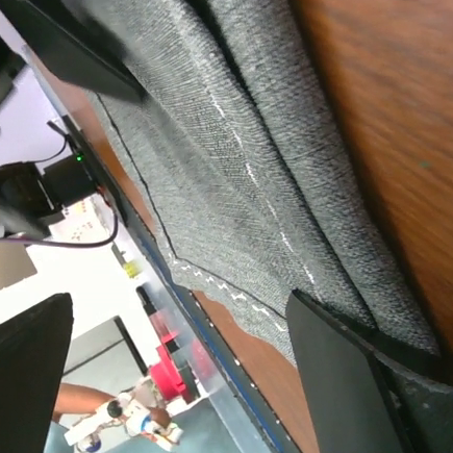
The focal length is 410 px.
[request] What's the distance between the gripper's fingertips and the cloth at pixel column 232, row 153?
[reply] 2.1in
